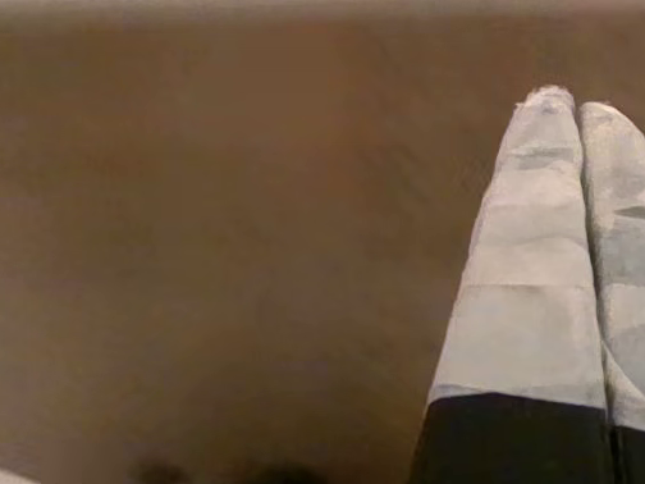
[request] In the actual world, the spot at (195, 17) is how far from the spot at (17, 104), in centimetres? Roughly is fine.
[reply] About 26 centimetres
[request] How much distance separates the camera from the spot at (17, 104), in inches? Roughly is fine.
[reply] About 44 inches
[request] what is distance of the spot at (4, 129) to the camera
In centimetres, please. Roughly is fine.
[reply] About 113 centimetres
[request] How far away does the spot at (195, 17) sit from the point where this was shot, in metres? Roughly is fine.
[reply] About 1.06 metres
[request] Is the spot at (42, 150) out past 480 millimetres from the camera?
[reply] Yes
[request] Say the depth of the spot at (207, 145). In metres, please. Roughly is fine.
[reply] About 1.03 metres
